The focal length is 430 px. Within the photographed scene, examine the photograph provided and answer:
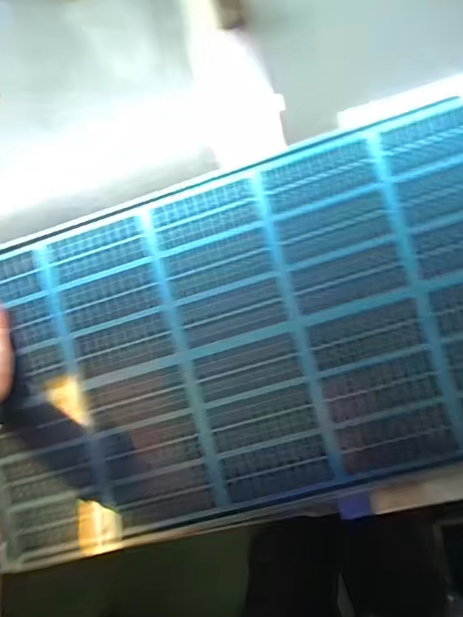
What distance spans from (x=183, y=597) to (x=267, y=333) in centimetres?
138.5

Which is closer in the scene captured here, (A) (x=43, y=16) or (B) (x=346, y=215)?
(B) (x=346, y=215)

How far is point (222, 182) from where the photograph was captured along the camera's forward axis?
1.447ft

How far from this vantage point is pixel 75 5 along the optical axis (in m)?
0.497

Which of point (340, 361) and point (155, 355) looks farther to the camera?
point (155, 355)

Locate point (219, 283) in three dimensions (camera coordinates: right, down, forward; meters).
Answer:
(-0.010, -0.024, 0.436)

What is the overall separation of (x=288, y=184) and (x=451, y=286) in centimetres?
18.1

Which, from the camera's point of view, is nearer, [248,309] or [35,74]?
[248,309]

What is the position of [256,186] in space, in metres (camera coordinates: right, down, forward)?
(0.026, -0.118, 0.431)

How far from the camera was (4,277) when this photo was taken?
0.492 m

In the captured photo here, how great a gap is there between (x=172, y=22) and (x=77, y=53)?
0.109m

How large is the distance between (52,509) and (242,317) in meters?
0.289

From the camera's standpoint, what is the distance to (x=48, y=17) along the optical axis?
1.639ft

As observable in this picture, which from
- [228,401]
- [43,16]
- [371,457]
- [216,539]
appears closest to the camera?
[371,457]

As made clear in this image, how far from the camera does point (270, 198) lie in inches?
16.77

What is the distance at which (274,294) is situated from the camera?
42.4 centimetres

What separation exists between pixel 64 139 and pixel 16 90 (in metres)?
0.065

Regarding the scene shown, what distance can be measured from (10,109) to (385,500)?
57.4 centimetres

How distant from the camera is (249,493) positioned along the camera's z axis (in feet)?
1.369

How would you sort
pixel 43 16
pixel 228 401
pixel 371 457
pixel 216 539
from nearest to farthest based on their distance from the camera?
1. pixel 371 457
2. pixel 228 401
3. pixel 43 16
4. pixel 216 539

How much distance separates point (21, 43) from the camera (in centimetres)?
50.8

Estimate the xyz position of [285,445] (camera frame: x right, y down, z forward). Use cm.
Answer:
(5.3, 13.3, 41.2)

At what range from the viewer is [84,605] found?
1273mm
